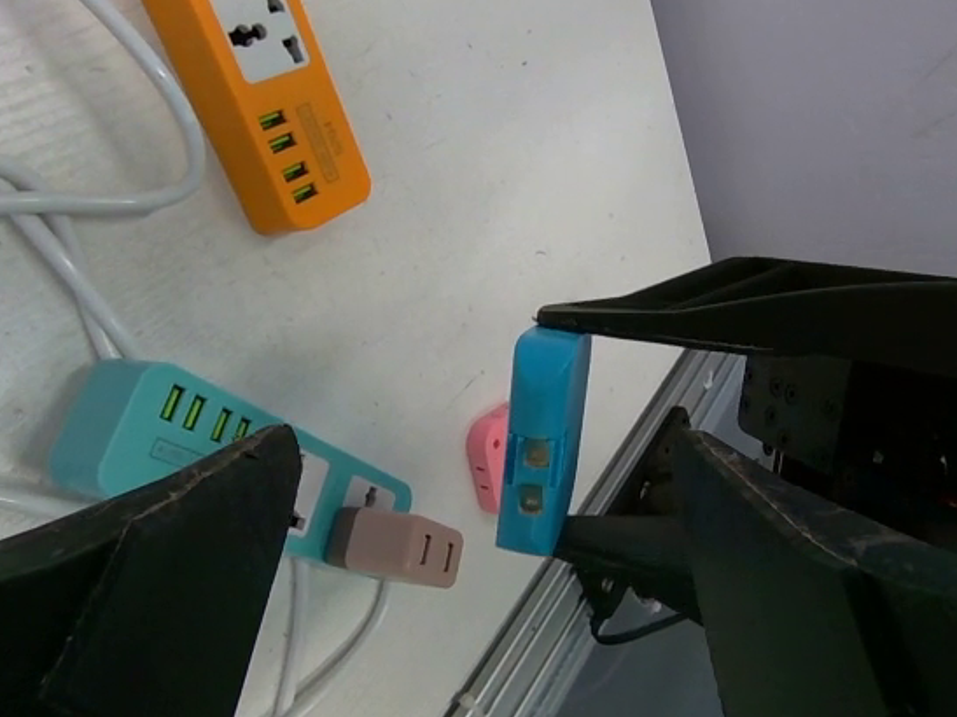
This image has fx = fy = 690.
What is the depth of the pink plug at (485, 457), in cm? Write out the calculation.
Physical span ≈ 6.1 cm
Endpoints: (481, 507), (489, 413)
Span in pixels = √((489 - 481)² + (507 - 413)²) = 94 px
Depth = focal length · physical span / span in pixels = 690 · 6.1 / 94 = 44.8 cm
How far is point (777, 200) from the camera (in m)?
0.666
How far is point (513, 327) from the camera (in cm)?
45.5
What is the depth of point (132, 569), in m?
0.086
